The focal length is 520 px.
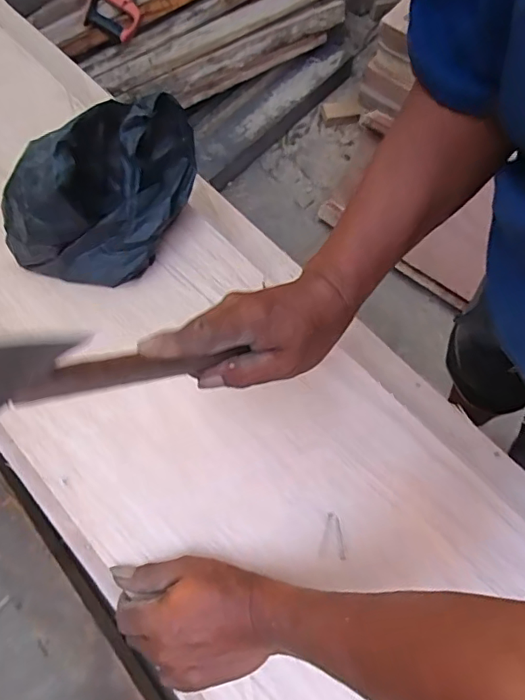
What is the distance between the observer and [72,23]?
3.752ft

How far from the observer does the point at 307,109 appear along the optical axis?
1517mm

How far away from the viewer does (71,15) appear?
1.156 metres

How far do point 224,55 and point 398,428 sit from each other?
3.853 feet

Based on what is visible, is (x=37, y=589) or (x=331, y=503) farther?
(x=37, y=589)

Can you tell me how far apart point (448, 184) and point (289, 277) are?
0.274 metres

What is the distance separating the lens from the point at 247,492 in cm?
50.9

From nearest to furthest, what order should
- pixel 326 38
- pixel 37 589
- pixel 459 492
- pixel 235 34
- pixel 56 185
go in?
pixel 56 185, pixel 459 492, pixel 37 589, pixel 235 34, pixel 326 38

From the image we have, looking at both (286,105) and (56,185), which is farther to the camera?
(286,105)

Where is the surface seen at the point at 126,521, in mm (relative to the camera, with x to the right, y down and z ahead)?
(-129, 159, 498)

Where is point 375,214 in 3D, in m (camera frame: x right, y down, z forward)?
(0.084, -0.103, 0.395)

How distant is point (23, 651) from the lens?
1099 mm

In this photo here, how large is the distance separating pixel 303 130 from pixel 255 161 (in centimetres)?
18.1

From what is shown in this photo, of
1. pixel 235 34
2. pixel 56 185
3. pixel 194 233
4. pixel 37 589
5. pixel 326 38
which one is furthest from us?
pixel 326 38

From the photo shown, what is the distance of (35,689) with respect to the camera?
1085mm

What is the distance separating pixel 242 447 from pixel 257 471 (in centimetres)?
2.6

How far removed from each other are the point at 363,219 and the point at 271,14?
1.210 metres

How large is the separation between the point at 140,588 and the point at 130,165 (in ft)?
1.346

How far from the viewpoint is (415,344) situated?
1.389 m

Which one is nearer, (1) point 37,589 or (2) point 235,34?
(1) point 37,589

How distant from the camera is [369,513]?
1.671 ft

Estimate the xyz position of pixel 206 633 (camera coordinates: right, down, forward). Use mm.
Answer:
(-47, 222, 436)

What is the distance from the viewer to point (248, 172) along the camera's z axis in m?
1.481
